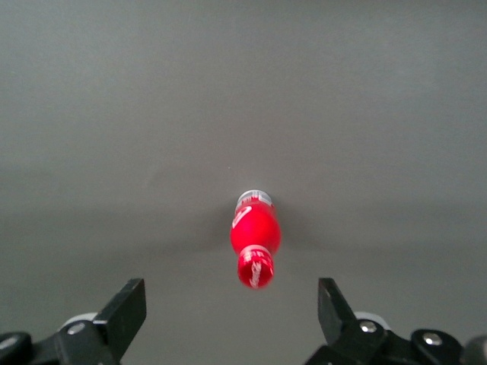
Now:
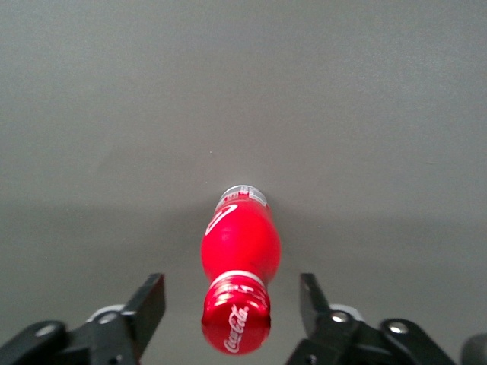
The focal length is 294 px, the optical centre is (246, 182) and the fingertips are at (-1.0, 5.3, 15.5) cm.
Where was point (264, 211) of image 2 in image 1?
[271, 208]
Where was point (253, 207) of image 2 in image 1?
[262, 208]
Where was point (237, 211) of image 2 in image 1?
[252, 212]
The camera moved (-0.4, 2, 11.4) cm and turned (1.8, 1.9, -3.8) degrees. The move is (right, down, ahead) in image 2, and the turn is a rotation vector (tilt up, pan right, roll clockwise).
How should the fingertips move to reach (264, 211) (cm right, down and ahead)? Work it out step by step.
In image 1: (271, 208)
Lens distortion: small, but the shift is too small to rely on once the turn is undone
Estimated depth: about 23.2 cm
Right of the camera = (x - centre x) * depth / focal length = (264 - 246) * 23.2 / 294 = 1.4 cm
Down from the camera = (y - centre y) * depth / focal length = (211 - 182) * 23.2 / 294 = 2.3 cm
Offset = (right, down, depth) - fingertips = (1.4, 2.3, 23.2) - (-1.0, 5.3, 15.5) = (2.4, -3.0, 7.7) cm
Would the fingertips close on that exact spot? no
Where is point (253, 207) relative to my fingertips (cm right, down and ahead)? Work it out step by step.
In image 1: (262, 208)
Lens distortion: small, but the shift is too small to rely on once the turn is undone
Estimated depth: about 21.2 cm
Right of the camera = (x - centre x) * depth / focal length = (253 - 246) * 21.2 / 294 = 0.5 cm
Down from the camera = (y - centre y) * depth / focal length = (207 - 182) * 21.2 / 294 = 1.8 cm
Offset = (right, down, depth) - fingertips = (0.5, 1.8, 21.2) - (-1.0, 5.3, 15.5) = (1.5, -3.5, 5.7) cm
Would the fingertips close on that exact spot? no
